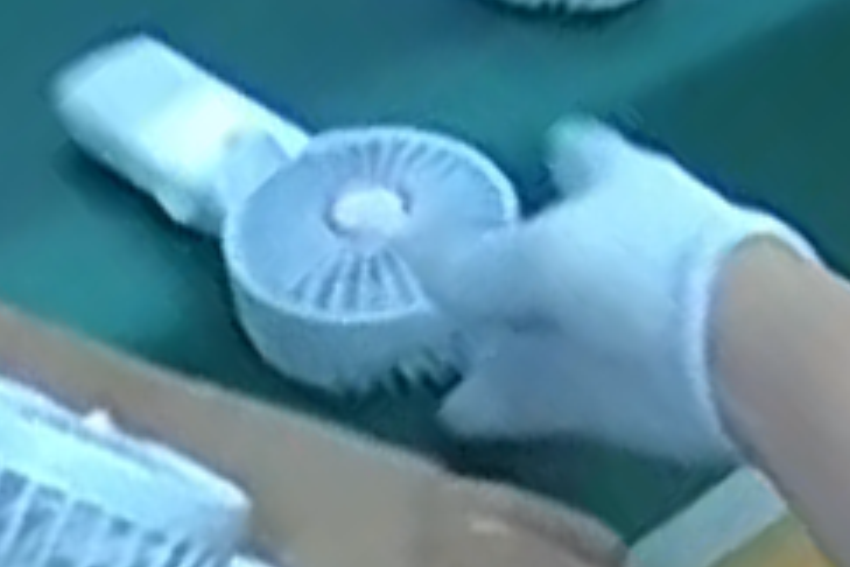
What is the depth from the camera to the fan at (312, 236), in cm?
80.2
